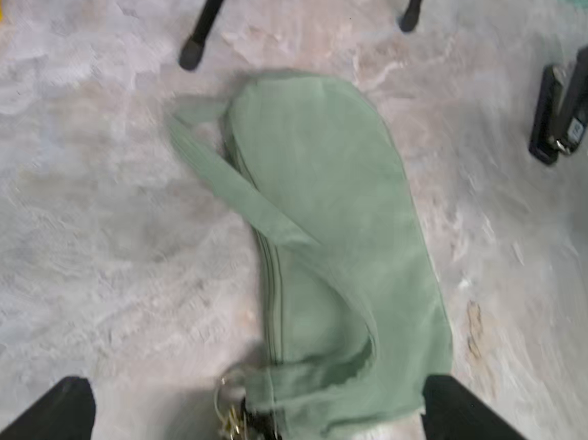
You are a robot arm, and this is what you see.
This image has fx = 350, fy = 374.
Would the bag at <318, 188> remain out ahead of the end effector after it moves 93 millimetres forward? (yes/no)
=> Yes
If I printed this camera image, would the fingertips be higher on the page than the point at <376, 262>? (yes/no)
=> No
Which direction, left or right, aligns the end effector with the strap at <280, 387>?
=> Right
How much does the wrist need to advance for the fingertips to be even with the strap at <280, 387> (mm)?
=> ~98 millimetres
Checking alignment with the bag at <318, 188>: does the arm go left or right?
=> Right
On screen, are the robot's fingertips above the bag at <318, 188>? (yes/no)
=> No
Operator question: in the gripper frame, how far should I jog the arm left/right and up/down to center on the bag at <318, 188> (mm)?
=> 55 millimetres right and 43 millimetres down
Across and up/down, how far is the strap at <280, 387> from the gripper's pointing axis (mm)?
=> 18 millimetres right and 134 millimetres down
